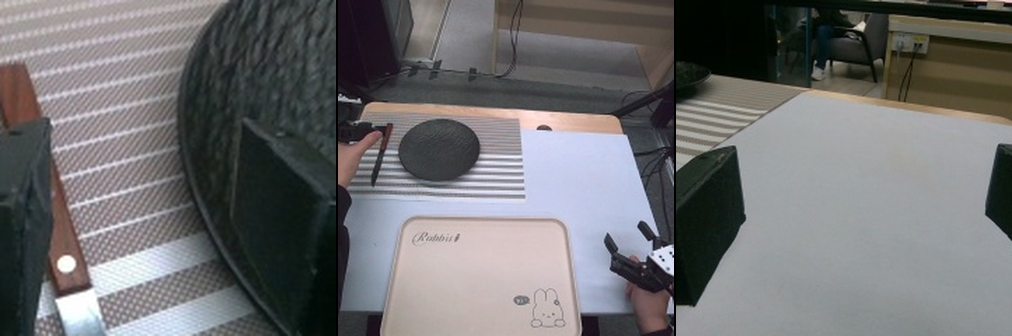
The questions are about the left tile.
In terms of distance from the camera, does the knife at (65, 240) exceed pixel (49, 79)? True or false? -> false
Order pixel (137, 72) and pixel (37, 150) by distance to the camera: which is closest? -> pixel (37, 150)
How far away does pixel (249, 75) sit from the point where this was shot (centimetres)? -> 22.1
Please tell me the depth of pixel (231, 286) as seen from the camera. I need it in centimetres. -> 19.2
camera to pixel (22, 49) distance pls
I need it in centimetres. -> 22.0
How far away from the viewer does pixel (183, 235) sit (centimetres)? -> 19.6
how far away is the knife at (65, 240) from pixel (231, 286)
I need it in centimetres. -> 6.4
